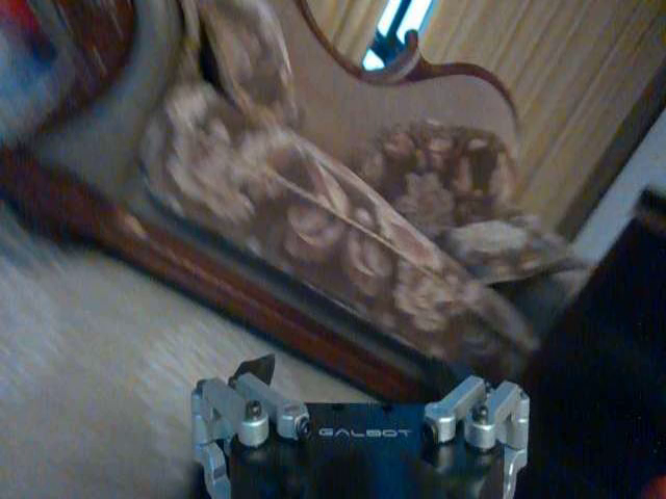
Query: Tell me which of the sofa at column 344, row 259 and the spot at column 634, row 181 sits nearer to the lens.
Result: the sofa at column 344, row 259
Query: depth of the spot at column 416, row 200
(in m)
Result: 1.520 meters
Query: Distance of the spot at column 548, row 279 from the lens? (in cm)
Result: 129.1 centimeters
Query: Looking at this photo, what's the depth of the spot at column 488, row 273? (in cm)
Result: 129.9 centimeters
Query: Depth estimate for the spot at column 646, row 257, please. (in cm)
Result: 60.5 centimeters
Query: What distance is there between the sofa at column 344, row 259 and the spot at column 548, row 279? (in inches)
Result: 35.1 inches
